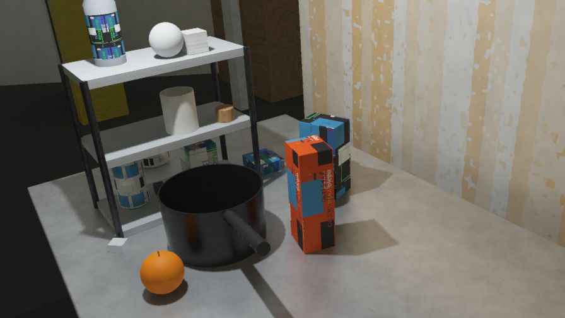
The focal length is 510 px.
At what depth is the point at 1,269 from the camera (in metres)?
2.073

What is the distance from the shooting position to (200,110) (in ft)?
3.913

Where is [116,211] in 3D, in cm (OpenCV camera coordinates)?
(-32.6, 10.3, 100.4)

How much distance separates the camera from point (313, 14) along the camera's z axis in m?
1.497

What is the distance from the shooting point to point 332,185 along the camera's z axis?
911 millimetres

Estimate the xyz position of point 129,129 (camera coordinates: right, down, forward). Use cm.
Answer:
(-33.2, -6.4, 111.1)

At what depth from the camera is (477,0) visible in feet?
3.340

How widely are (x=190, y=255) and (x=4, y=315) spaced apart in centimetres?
126.9

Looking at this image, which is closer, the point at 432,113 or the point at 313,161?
the point at 313,161

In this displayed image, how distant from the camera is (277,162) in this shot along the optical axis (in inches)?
49.62

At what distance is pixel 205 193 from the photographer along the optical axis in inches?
42.57

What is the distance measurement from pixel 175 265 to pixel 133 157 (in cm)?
25.5

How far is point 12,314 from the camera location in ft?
5.967

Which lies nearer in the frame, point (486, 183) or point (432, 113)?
point (486, 183)

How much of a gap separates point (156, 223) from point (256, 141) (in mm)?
278

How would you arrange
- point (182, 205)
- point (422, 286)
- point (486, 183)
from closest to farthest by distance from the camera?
point (422, 286), point (182, 205), point (486, 183)

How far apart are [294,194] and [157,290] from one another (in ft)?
0.946

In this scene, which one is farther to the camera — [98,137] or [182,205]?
[182,205]

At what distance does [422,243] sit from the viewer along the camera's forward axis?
956 mm

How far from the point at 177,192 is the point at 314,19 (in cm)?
72.9

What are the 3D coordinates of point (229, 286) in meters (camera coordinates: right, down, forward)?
(-0.092, 0.220, 0.881)

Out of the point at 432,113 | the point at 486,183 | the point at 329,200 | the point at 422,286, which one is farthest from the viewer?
the point at 432,113

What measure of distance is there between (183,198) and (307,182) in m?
0.299
